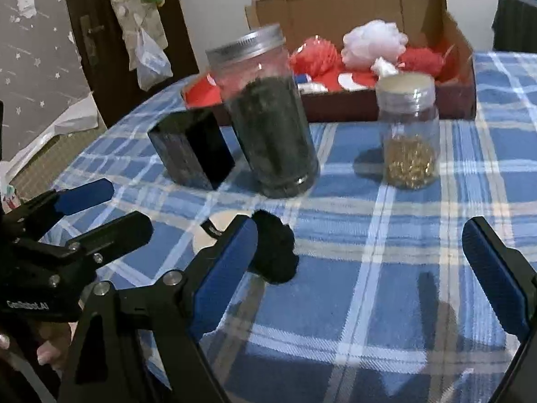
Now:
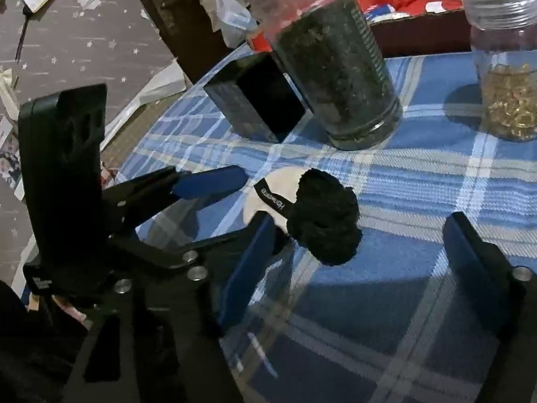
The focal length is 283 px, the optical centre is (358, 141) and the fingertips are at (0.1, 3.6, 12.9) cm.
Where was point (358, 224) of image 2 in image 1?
[294, 252]
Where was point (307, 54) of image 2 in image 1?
[257, 120]
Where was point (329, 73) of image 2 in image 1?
[272, 137]
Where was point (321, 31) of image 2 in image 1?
[270, 103]
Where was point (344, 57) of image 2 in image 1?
[284, 124]
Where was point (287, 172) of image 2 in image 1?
[229, 214]
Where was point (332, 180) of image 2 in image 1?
[276, 218]
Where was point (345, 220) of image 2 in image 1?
[287, 248]
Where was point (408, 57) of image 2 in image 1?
[323, 124]
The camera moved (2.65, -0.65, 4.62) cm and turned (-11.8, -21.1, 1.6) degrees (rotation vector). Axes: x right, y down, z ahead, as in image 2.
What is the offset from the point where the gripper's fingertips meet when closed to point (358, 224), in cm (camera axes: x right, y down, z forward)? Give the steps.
In image 1: (294, 252)
Lens distortion: too large to triangulate
Estimated depth ≈ 14.1 cm
Right of the camera = (x − centre x) × depth / focal length = (358 − 358) × 14.1 / 283 = 0.0 cm
Down from the camera = (y − centre y) × depth / focal length = (224 − 141) × 14.1 / 283 = 4.1 cm
Offset = (right, down, depth) − fingertips = (0.0, 4.1, 14.1) − (0.1, 3.6, 12.9) = (-0.1, 0.5, 1.2) cm
Is that point where the fingertips would close? maybe
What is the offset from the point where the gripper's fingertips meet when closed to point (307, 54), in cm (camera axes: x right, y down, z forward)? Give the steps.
In image 1: (257, 120)
Lens distortion: too large to triangulate
Estimated depth ≈ 14.3 cm
Right of the camera ≈ -2.7 cm
Down from the camera ≈ -4.6 cm
Offset = (right, down, depth) − fingertips = (-2.7, -4.6, 14.3) − (0.1, 3.6, 12.9) = (-2.8, -8.2, 1.4) cm
Is that point where the fingertips would close? no
